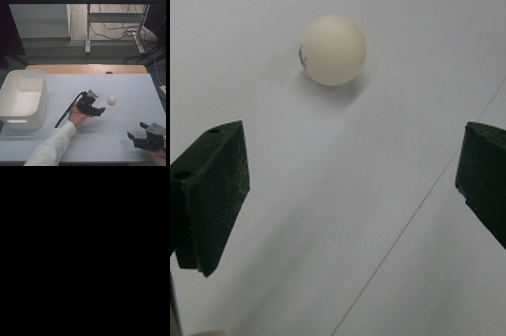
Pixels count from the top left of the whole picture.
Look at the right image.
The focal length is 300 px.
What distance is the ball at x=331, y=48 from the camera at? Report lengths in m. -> 0.163
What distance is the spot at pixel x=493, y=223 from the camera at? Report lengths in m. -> 0.094
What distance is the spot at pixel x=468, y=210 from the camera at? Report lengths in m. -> 0.168
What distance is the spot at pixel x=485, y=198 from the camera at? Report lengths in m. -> 0.098
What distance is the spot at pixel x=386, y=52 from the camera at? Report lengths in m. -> 0.216
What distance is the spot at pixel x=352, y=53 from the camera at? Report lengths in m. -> 0.168
